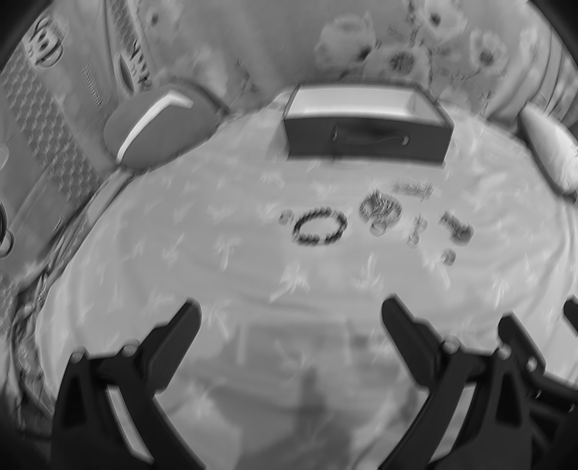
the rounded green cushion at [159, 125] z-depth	48.9 cm
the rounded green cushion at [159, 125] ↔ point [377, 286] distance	63.9 cm
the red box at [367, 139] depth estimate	36.2 cm
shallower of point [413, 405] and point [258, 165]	point [413, 405]
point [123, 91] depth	45.7 cm
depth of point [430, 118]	38.4 cm
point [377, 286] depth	21.8 cm
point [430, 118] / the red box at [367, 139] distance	20.9 cm
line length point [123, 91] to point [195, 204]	56.9 cm
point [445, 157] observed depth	37.3 cm
